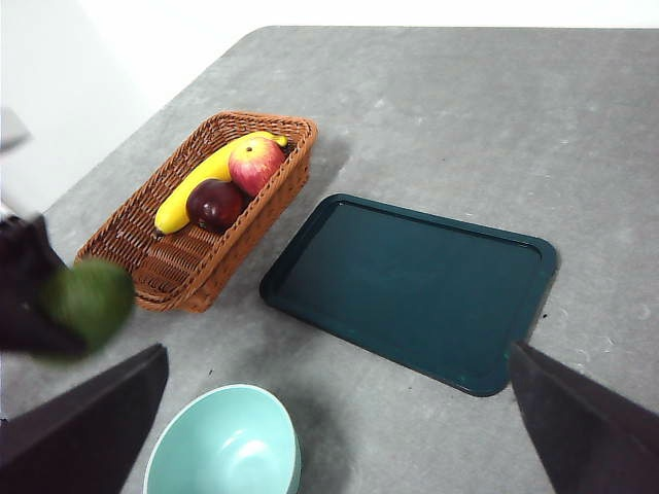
1. If the true camera distance of the avocado were mistakenly recorded as the distance of the red apple, would the recorded value for the red apple be too low or too high? Return JSON.
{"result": "too low"}
2. Does the dark purple plum fail to be farther from the lens than the avocado? Return JSON.
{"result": "no"}
3. Using screen coordinates where y increases downward, is the dy needed to move a cursor from the avocado to the red apple negative or positive? Return JSON.
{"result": "negative"}
